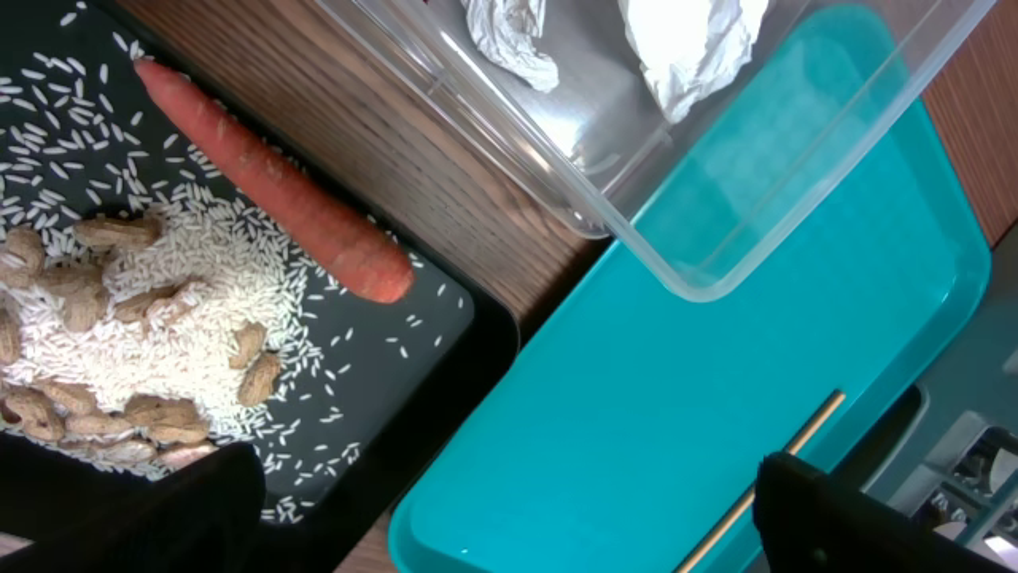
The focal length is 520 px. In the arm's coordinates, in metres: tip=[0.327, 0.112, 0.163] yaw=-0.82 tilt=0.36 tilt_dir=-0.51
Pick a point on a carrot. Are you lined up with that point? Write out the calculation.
Carrot: at (330, 229)
Going straight down, the gripper lands at: (396, 258)
Error right in the image: about -0.025 m
Error up in the image: about 0.014 m
Image right, in the arm's axes = (cos(yaw), sin(yaw)) = (cos(-0.82), sin(-0.82)) = (0.682, -0.731)
Image up, in the arm's axes = (-sin(yaw), cos(yaw)) = (0.731, 0.682)
Move = error right * image right + error up * image up = -0.025 * (0.682, -0.731) + 0.014 * (0.731, 0.682) = (-0.007, 0.028) m
New position = tip + move = (0.327, 0.112) + (-0.007, 0.028) = (0.320, 0.140) m
Length of the move = sqrt((-0.007)^2 + 0.028^2) = 0.029 m
Lined up (within 0.02 m)? 0.029 >= 0.02, so no
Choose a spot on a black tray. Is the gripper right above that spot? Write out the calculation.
Black tray: at (54, 491)
Going straight down, the gripper lands at: (396, 258)
Error right in the image: about -0.152 m
Error up in the image: about -0.099 m
Image right, in the arm's axes = (cos(yaw), sin(yaw)) = (cos(-0.82), sin(-0.82)) = (0.682, -0.731)
Image up, in the arm's axes = (-sin(yaw), cos(yaw)) = (0.731, 0.682)
Move = error right * image right + error up * image up = -0.152 * (0.682, -0.731) + (-0.099) * (0.731, 0.682) = (-0.176, 0.044) m
New position = tip + move = (0.327, 0.112) + (-0.176, 0.044) = (0.151, 0.156) m
Length of the move = sqrt((-0.176)^2 + 0.044^2) = 0.181 m
Lined up (within 0.02 m)? 0.181 >= 0.02, so no
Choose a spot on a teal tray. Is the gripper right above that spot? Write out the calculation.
Teal tray: at (589, 475)
Going straight down, the gripper lands at: (396, 258)
Error right in the image: about 0.119 m
Error up in the image: about -0.167 m
Image right, in the arm's axes = (cos(yaw), sin(yaw)) = (cos(-0.82), sin(-0.82)) = (0.682, -0.731)
Image up, in the arm's axes = (-sin(yaw), cos(yaw)) = (0.731, 0.682)
Move = error right * image right + error up * image up = 0.119 * (0.682, -0.731) + (-0.167) * (0.731, 0.682) = (-0.041, -0.201) m
New position = tip + move = (0.327, 0.112) + (-0.041, -0.201) = (0.286, -0.089) m
Length of the move = sqrt((-0.041)^2 + (-0.201)^2) = 0.205 m
Lined up (within 0.02 m)? 0.205 >= 0.02, so no
